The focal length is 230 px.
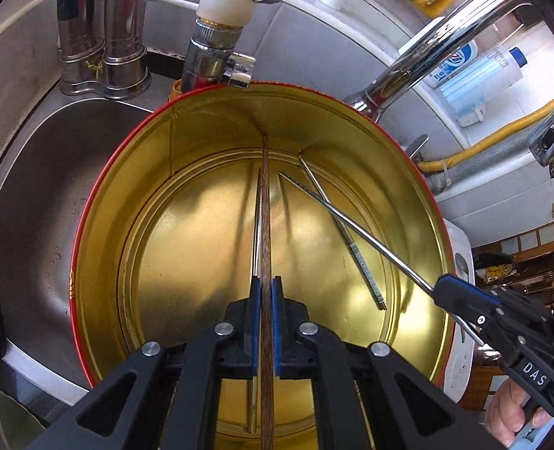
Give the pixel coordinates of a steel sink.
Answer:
(29, 206)

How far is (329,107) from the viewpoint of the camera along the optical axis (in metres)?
0.160

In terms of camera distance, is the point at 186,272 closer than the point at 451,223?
Yes

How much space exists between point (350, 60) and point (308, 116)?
0.553 ft

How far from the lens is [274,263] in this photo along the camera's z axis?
0.183 m

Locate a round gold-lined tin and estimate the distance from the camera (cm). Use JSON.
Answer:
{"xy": [124, 213], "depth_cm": 12.3}

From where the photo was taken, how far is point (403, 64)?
139 mm

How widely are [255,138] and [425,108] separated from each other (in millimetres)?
281

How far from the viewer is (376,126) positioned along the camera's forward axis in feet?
0.546

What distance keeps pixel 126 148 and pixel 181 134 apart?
0.055m

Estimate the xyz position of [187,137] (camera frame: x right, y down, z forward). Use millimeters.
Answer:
(-60, -59, 140)

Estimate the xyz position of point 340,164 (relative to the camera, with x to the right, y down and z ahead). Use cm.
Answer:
(6.4, -6.1, 22.3)

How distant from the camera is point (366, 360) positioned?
0.065 m

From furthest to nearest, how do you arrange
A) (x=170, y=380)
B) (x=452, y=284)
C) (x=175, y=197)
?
(x=175, y=197), (x=452, y=284), (x=170, y=380)

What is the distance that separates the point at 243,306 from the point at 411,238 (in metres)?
0.193

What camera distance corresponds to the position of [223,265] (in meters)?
0.164

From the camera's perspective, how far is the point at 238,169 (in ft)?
0.634

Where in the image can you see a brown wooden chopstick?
[266, 224]

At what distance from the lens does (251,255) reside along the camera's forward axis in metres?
0.174

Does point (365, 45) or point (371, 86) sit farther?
point (365, 45)
